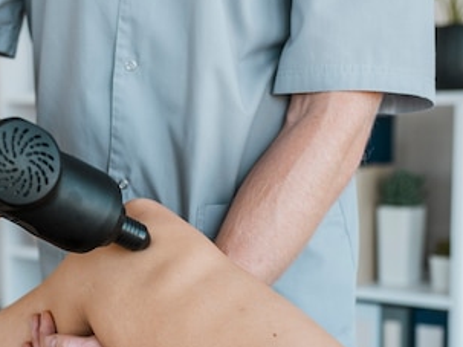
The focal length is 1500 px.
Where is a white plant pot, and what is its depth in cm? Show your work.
Location: (401, 245)
Endpoints: (398, 285), (402, 207)
Size in pixels = √((402 − 398)² + (285 − 207)²) = 78 px
Actual size ≈ 13.2 cm
Distance = focal length × actual size / size in pixels = 1500 × 13.2 / 78 = 253.8 cm
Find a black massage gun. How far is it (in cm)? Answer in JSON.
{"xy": [22, 178], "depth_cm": 149.1}
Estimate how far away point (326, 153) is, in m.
1.72
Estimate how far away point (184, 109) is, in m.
1.78
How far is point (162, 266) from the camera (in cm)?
161.9
